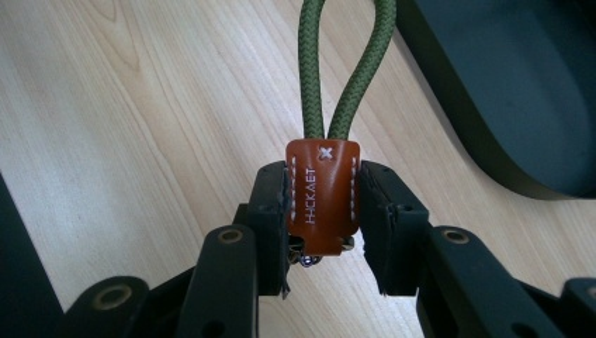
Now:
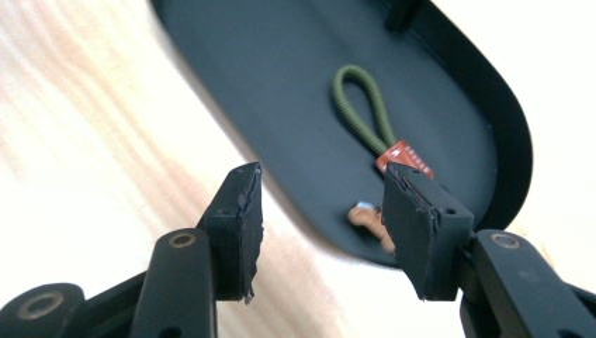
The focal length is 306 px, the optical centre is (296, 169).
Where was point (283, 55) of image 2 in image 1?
[459, 0]
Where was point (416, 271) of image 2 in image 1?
on the gripper
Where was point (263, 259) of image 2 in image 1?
[426, 170]
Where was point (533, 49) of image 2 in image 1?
out of view
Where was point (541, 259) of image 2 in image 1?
on the gripper
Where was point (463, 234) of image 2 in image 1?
on the gripper
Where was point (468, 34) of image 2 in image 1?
out of view
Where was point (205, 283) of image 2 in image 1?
on the gripper
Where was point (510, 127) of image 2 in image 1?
out of view
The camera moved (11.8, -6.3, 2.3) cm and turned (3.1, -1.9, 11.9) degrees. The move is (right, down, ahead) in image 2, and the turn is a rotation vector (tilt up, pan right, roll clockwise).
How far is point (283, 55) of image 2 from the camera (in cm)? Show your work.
Match in image 1: (459, 0)
Lens distortion: small
Corrected for the turn = (459, 0) rotated by (-3.1, 1.9, -11.9) degrees = (430, -12)
Parallax in x = 430 − 283 = 147 px
Pixels from centre = 430 − 296 = 134 px
Depth = (focal length × move right − pixels from centre × move ahead) / parallax = (306 × 11.8 − 134 × 2.3) / 147 = (3610.8 − 308.2) / 147 = 3302.6 / 147 = 22.5 cm
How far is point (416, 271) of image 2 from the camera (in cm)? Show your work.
Match in image 1: it moves with the camera, so can't triangulate
Depth ≈ 8.1 cm
